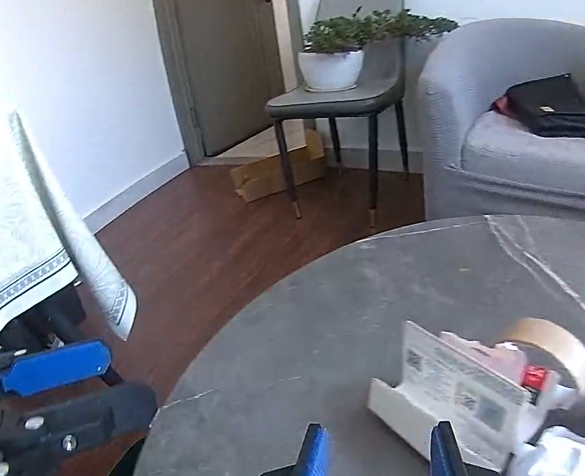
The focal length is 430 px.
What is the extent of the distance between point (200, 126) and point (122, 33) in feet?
2.477

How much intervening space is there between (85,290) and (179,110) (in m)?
1.234

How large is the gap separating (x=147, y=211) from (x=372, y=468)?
2016 mm

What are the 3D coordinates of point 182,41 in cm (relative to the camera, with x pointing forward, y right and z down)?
(220.0, -65.3, -111.6)

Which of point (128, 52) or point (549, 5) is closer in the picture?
point (549, 5)

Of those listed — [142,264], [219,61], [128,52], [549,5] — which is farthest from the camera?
[219,61]

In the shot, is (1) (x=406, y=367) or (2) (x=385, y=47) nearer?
(1) (x=406, y=367)

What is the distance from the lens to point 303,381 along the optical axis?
241 millimetres

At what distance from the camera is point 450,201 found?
1056mm

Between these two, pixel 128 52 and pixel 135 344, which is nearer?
pixel 135 344

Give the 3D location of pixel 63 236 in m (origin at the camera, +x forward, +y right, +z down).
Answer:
(0.610, -0.363, -0.019)

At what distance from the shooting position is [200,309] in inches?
48.36

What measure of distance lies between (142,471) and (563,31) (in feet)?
5.053

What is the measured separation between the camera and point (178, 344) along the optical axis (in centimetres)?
111.1

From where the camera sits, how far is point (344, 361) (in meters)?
0.247

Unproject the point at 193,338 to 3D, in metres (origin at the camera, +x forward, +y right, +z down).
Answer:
(1.120, -0.272, 0.259)

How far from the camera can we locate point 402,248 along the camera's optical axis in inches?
13.32

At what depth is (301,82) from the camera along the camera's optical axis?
1.610 m

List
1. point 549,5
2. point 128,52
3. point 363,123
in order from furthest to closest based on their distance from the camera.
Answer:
point 128,52
point 363,123
point 549,5

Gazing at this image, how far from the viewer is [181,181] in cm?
228.3

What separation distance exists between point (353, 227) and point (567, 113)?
78.2cm

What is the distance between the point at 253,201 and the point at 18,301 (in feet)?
4.279

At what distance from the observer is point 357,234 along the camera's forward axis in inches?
55.18
